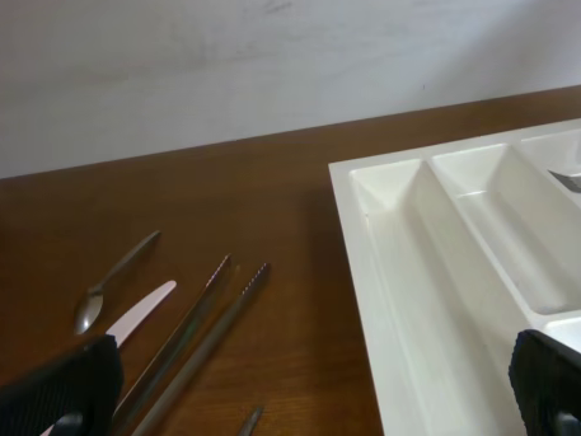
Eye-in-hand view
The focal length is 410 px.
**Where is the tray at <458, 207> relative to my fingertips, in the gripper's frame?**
right by 11.3 cm, down by 7.5 cm, forward by 23.2 cm

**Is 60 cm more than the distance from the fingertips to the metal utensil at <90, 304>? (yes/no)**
yes

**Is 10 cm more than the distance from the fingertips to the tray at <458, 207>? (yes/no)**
no

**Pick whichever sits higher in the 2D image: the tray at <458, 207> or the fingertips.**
the tray at <458, 207>

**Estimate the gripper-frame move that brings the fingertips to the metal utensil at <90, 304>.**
left by 20.0 cm, down by 16.1 cm, forward by 21.4 cm

